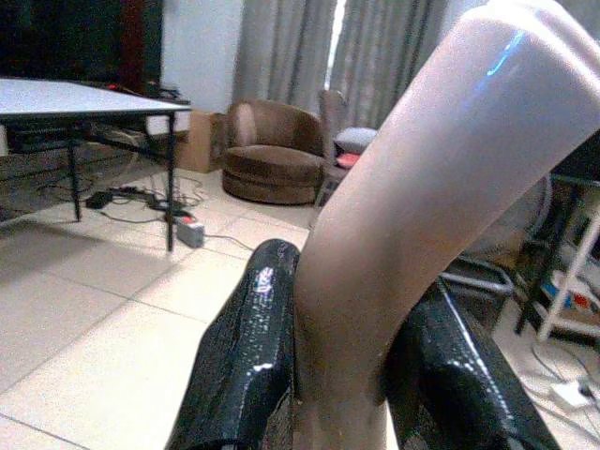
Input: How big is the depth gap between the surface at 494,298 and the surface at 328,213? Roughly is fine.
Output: Around 1009 millimetres
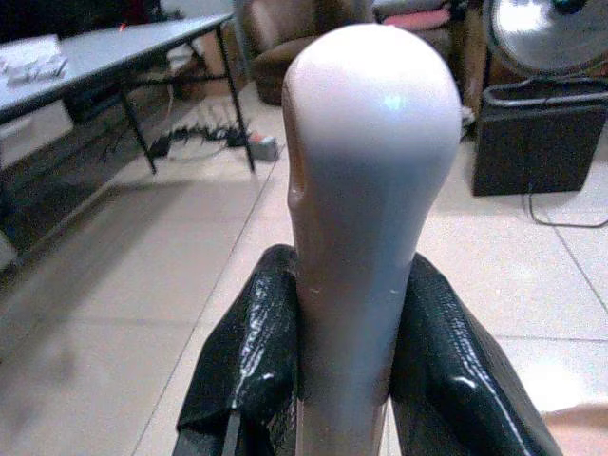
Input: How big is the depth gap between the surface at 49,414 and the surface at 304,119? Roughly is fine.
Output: Around 819 millimetres
